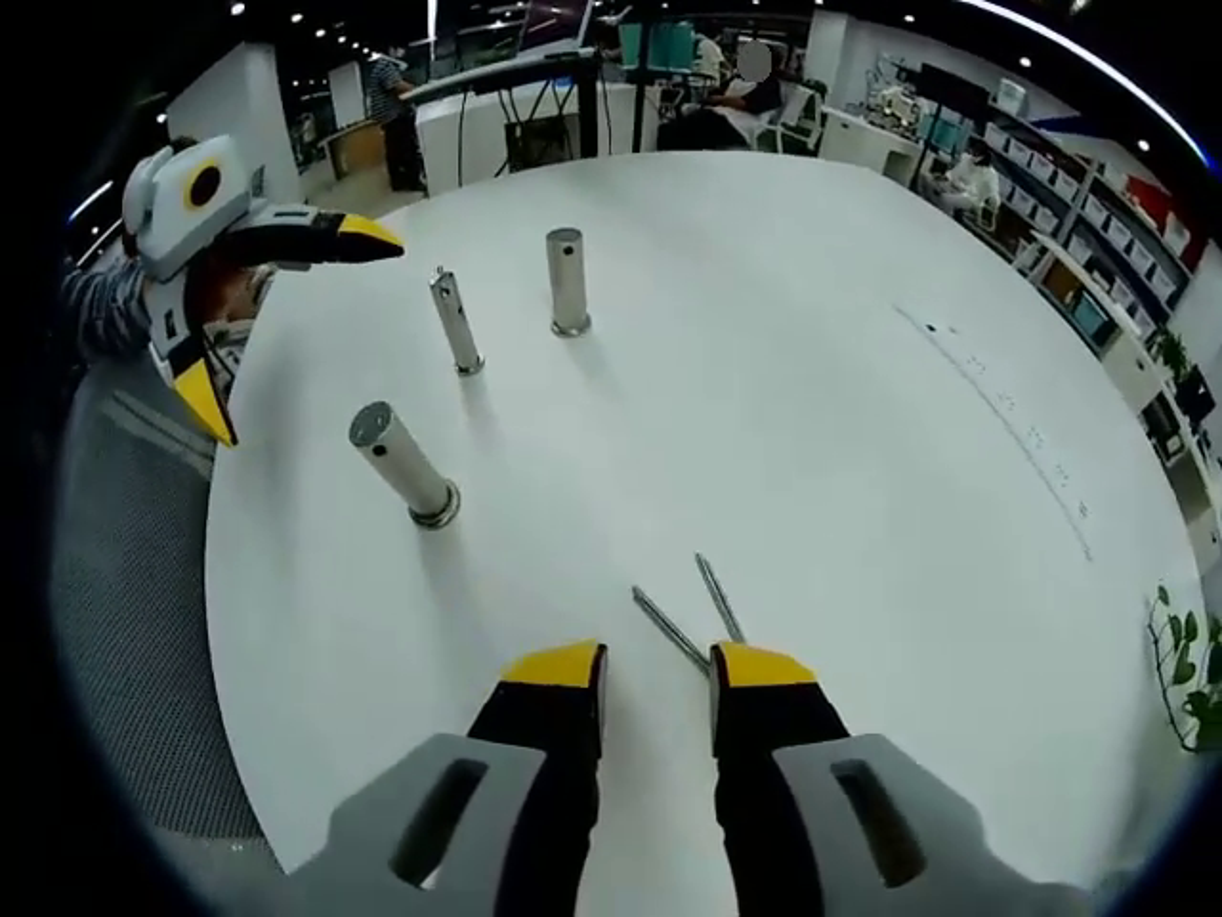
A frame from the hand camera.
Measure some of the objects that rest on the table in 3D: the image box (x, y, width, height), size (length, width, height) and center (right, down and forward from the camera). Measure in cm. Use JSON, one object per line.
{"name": "silver metal cylinder", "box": [349, 401, 111, 128], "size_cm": [2.1, 2.0, 6.5], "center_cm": [-8.2, 0.6, 15.0]}

